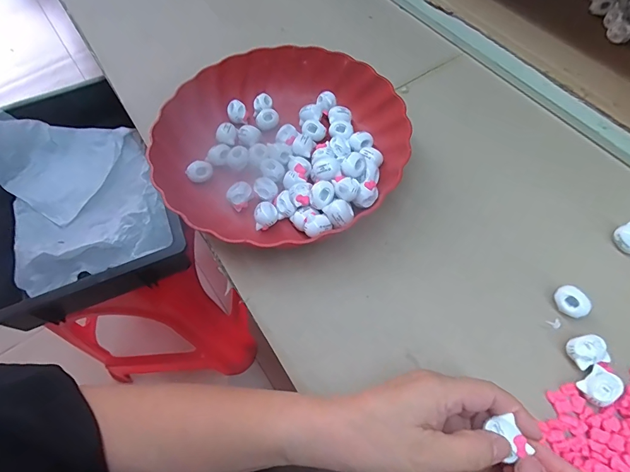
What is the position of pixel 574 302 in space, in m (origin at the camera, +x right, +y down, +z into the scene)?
(0.205, 0.053, 0.302)

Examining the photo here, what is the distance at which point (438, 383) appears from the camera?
0.236 m

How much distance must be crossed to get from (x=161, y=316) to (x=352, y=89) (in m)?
0.623

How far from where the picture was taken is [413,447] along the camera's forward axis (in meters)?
0.218

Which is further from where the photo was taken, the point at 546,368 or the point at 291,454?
the point at 546,368

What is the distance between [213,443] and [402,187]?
0.892 ft

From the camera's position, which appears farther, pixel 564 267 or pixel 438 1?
pixel 438 1

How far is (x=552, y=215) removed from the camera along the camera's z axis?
1.196ft

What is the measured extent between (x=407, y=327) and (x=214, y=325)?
642 millimetres

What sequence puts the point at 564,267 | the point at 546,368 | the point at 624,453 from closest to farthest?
1. the point at 624,453
2. the point at 546,368
3. the point at 564,267

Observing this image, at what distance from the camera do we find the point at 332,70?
1.399ft

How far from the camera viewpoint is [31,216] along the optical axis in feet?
2.355

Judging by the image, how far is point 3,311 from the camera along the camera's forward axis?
0.543 meters

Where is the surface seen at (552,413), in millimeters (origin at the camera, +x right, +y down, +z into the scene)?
(171, 128, 277)

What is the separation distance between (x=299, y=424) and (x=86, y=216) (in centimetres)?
64.4

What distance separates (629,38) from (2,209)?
0.939m

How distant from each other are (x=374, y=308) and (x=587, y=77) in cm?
35.7

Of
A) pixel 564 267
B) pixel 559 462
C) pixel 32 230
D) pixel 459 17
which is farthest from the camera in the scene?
pixel 32 230

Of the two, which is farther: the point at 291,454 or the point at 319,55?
the point at 319,55

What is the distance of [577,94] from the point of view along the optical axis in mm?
413

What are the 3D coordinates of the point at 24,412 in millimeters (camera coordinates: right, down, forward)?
(-177, 107, 233)

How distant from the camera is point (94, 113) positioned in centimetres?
87.7

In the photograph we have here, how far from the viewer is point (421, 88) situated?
1.470ft
